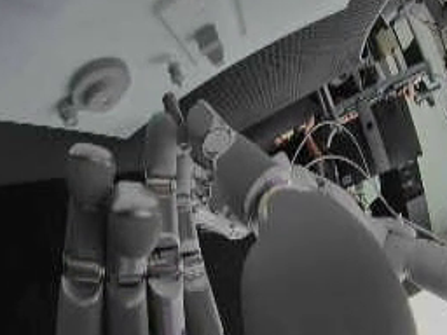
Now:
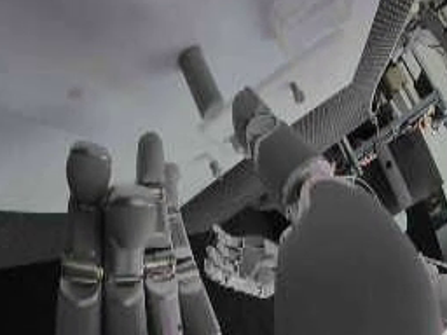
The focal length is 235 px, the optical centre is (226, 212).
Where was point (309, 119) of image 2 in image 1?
[295, 41]
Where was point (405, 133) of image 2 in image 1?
[389, 98]
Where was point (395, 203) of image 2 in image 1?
[372, 164]
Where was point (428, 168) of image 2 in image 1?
[408, 137]
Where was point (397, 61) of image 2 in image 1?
[389, 25]
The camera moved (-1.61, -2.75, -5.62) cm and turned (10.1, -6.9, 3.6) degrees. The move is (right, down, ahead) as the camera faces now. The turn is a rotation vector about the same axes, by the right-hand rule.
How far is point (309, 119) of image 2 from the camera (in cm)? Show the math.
In image 1: (295, 41)
Lens distortion: too large to triangulate
Depth ≈ 40.5 cm
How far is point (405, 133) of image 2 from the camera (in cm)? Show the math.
In image 1: (389, 98)
Lens distortion: too large to triangulate
Depth ≈ 116.3 cm
